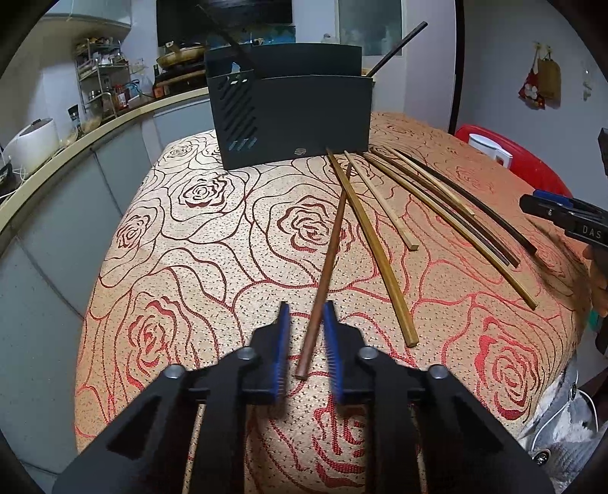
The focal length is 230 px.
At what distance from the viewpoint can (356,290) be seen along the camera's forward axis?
14.3 cm

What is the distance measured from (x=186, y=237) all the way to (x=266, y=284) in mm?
95

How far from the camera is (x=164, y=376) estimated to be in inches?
2.42

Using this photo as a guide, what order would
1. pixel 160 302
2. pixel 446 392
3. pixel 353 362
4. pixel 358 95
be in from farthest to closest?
pixel 358 95, pixel 160 302, pixel 353 362, pixel 446 392

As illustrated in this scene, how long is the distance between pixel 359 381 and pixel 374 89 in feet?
4.32

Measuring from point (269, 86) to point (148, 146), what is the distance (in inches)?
41.69

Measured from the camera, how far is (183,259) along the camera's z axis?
16.8cm

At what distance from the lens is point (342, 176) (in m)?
0.24

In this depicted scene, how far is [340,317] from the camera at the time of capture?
129 millimetres

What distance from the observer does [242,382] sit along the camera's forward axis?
68mm

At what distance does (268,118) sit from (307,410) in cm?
28.8

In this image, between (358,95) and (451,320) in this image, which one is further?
(358,95)

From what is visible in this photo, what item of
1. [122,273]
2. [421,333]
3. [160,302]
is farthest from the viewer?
[122,273]

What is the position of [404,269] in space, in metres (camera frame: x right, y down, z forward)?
(0.070, 0.012, 0.153)

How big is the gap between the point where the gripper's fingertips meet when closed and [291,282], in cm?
2.5

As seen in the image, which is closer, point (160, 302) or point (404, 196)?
point (160, 302)

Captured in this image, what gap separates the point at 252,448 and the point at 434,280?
0.15 meters

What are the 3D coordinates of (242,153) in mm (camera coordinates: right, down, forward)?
(-78, -127, 275)

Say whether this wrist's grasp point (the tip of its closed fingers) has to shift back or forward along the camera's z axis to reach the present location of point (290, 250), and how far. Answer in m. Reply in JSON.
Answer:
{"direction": "forward", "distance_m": 0.039}

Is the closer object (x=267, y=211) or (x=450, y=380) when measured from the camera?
(x=450, y=380)

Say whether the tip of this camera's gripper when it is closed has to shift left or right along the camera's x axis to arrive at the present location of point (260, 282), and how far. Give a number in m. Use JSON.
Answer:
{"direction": "left", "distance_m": 0.028}

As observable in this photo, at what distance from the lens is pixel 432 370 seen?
0.212 ft

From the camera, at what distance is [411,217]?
0.20 m

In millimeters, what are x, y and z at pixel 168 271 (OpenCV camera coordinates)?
(-104, 15, 159)

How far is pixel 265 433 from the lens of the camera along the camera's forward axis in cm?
8.3

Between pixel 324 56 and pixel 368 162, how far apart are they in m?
0.17

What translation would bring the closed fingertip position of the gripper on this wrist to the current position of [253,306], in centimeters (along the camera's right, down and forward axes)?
(-3.0, -0.2, 0.6)
